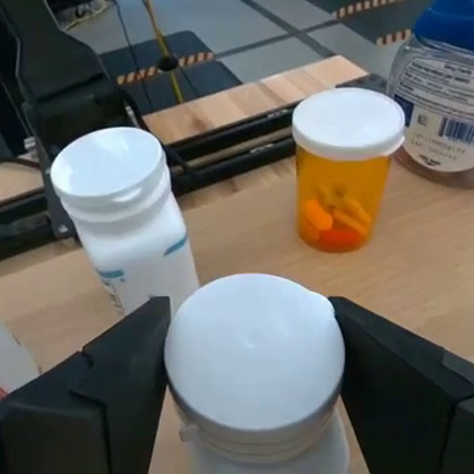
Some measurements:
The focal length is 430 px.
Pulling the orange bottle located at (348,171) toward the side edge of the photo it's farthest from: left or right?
left
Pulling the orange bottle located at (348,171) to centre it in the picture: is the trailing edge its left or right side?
right
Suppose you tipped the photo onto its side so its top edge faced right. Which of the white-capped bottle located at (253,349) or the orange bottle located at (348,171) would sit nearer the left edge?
the white-capped bottle
